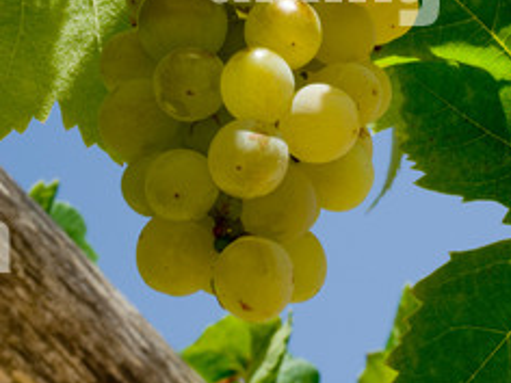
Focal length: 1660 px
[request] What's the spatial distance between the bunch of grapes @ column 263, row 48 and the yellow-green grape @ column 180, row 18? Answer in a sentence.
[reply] The vector from the bunch of grapes @ column 263, row 48 to the yellow-green grape @ column 180, row 18 has a length of 0.8 in.
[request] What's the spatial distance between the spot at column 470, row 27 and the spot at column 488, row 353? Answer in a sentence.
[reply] The vector from the spot at column 470, row 27 to the spot at column 488, row 353 has a length of 3.8 in.
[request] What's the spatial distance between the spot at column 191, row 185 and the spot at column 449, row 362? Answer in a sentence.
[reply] The vector from the spot at column 191, row 185 to the spot at column 449, row 362 has a length of 6.1 in.
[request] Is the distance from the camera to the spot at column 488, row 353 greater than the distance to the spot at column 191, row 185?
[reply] Yes
